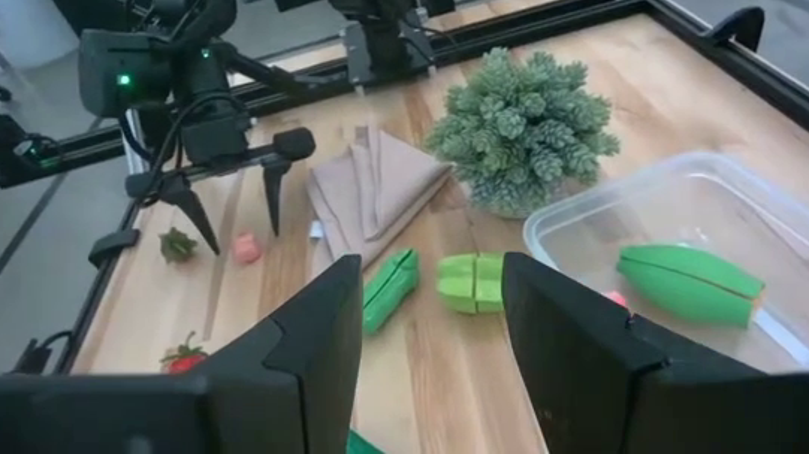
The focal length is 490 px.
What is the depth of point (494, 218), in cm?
46.6
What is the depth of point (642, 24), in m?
0.658
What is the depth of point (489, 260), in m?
0.379
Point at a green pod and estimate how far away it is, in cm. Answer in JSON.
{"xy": [693, 283], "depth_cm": 31.9}
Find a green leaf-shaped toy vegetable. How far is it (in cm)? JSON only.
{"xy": [178, 245], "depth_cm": 51.5}
